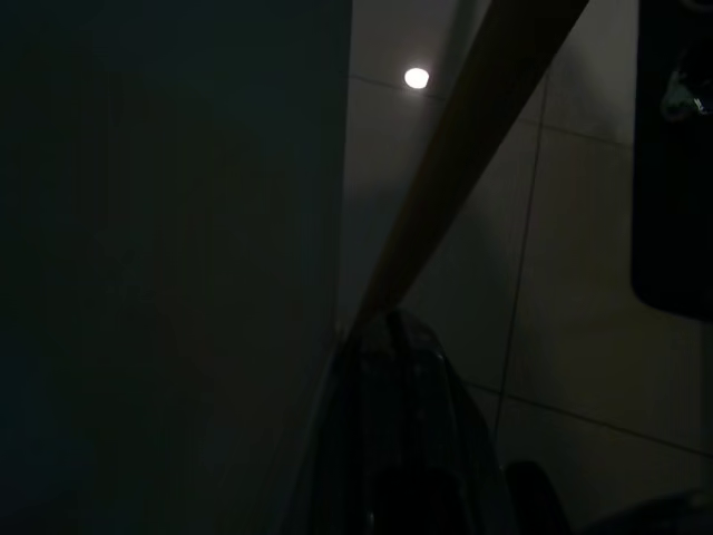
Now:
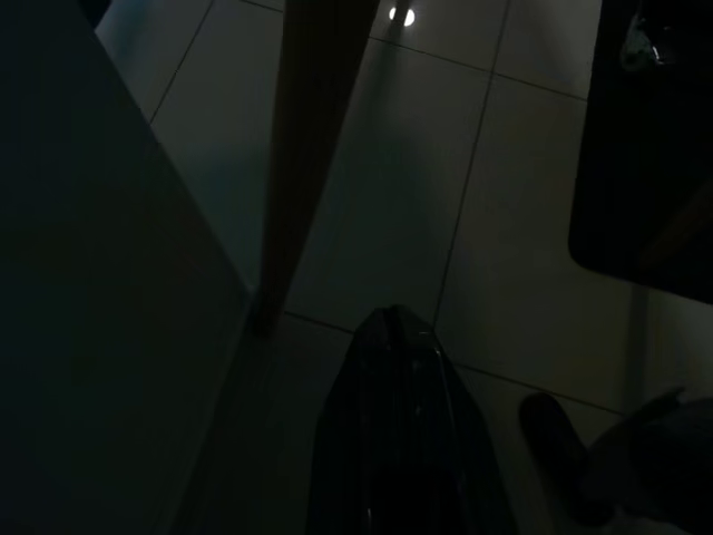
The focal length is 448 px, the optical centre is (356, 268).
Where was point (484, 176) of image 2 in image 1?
[544, 218]
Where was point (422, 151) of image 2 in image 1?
[484, 194]
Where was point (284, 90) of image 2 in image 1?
[456, 127]
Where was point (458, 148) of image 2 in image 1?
[518, 192]
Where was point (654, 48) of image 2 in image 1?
[697, 100]
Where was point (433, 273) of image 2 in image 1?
[504, 311]
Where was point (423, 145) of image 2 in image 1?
[485, 189]
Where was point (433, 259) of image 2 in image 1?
[503, 297]
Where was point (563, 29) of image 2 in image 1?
[605, 84]
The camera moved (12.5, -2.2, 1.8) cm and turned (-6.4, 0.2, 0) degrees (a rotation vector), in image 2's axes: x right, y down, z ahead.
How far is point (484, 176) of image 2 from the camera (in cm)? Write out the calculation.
Same point in image 1: (544, 218)
Lens distortion: small
With the camera's turn undone = (544, 218) rotated by (6.4, -0.2, 0) degrees = (546, 167)
Parallax in x = 546 − 484 = 62 px
Pixels from centre = 546 − 356 = 190 px
Depth = (focal length × move right − pixels from centre × move ahead) / parallax = (448 × 12.5 − 190 × 1.8) / 62 = (5600 − 342) / 62 = 5258 / 62 = 84.8 cm
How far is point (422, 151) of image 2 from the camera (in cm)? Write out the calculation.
Same point in image 1: (484, 194)
Lens distortion: small
With the camera's turn undone = (484, 194) rotated by (6.4, -0.2, 0) degrees = (486, 142)
Parallax in x = 486 − 422 = 64 px
Pixels from centre = 486 − 356 = 130 px
Depth = (focal length × move right − pixels from centre × move ahead) / parallax = (448 × 12.5 − 130 × 1.8) / 64 = (5600 − 234) / 64 = 5366 / 64 = 83.8 cm
